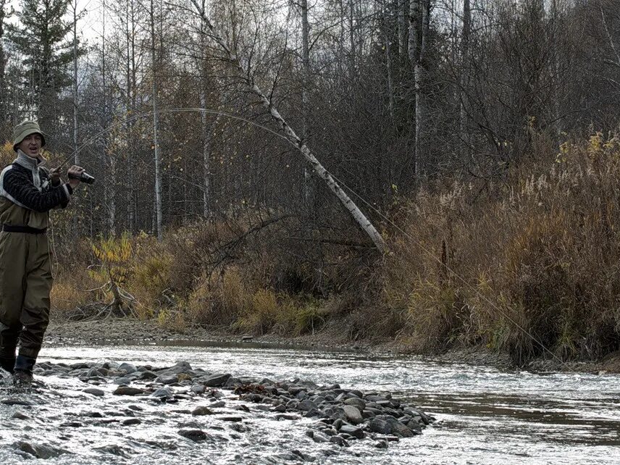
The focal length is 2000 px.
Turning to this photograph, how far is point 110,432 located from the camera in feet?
37.2

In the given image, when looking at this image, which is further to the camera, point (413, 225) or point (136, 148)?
point (136, 148)

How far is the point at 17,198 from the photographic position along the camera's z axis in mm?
14144

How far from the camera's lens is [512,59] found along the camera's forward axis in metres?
33.7

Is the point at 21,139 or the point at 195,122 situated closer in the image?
the point at 21,139

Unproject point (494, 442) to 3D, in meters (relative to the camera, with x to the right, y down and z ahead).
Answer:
(1.12, 1.28, 12.20)

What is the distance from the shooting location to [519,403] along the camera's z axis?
15.8 m

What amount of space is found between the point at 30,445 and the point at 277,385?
6264 mm

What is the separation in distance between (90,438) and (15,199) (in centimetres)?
361

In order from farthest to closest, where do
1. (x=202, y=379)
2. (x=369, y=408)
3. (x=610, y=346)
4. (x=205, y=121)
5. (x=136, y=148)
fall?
(x=136, y=148), (x=205, y=121), (x=610, y=346), (x=202, y=379), (x=369, y=408)

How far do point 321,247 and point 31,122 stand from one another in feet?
59.9

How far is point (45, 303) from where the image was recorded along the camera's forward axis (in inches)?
563

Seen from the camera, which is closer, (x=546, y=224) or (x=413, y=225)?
(x=546, y=224)

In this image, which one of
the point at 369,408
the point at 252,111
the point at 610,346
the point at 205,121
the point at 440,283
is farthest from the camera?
the point at 205,121

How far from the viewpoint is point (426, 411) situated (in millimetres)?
15069

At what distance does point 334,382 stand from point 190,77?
41.0 feet

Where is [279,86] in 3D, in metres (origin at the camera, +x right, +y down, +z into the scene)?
(-0.52, -2.47, 33.91)

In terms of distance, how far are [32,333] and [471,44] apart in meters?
23.0

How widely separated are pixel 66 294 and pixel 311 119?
1225 centimetres

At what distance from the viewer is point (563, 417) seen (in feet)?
46.9

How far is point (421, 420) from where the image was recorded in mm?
13608

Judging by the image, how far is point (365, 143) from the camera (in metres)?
32.4

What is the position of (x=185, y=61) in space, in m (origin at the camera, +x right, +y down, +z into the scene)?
(-2.01, -2.75, 32.13)
